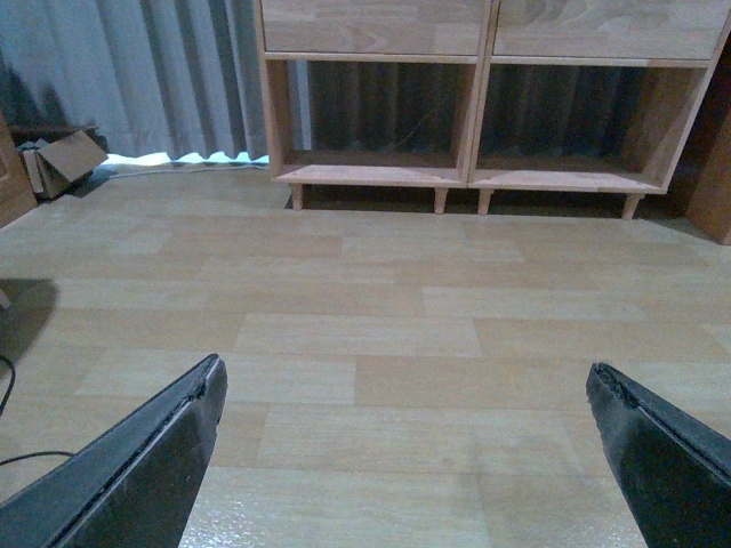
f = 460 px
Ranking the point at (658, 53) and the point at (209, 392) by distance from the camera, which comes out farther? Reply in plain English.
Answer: The point at (658, 53) is the farther one.
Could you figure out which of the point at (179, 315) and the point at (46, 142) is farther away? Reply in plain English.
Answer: The point at (46, 142) is more distant.
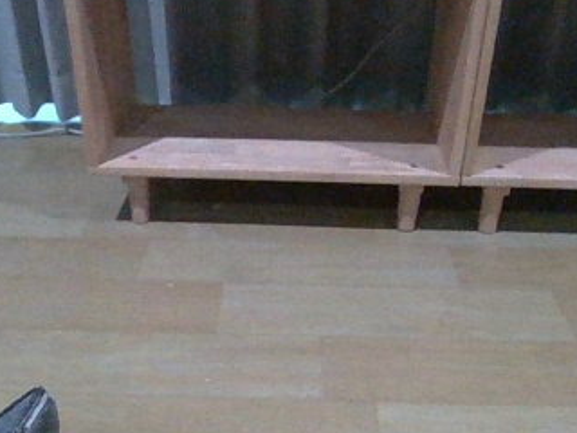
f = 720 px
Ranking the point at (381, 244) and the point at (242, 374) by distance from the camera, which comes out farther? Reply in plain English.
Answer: The point at (381, 244) is the farther one.
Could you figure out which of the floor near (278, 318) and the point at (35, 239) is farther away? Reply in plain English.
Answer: The point at (35, 239) is more distant.
